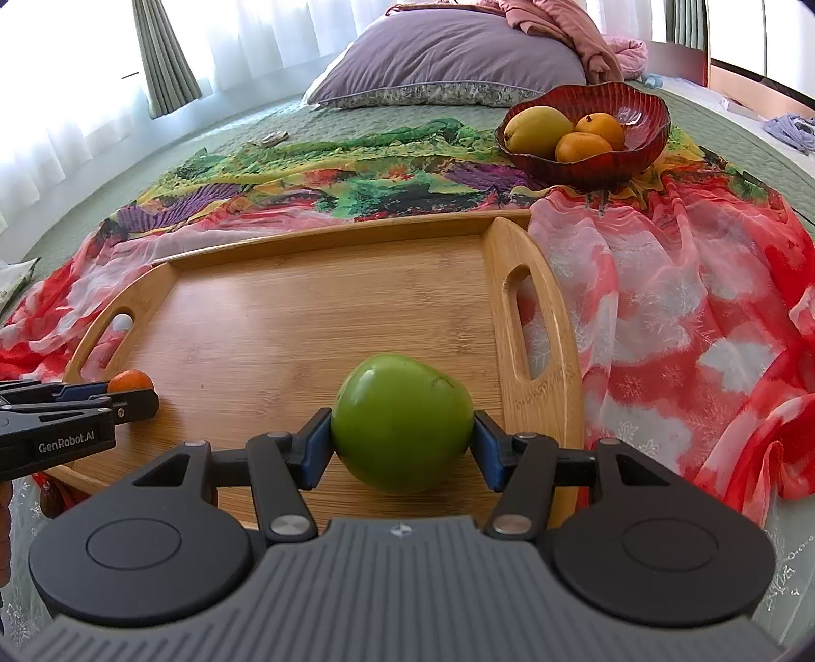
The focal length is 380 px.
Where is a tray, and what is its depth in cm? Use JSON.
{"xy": [306, 316], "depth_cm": 26.0}
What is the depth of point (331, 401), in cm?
20.5
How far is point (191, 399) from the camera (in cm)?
22.1
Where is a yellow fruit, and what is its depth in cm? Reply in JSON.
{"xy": [540, 130], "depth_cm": 36.4}
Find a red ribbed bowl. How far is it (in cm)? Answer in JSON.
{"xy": [586, 173], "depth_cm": 32.6}
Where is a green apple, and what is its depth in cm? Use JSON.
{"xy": [403, 423], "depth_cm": 11.3}
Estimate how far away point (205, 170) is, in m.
0.713
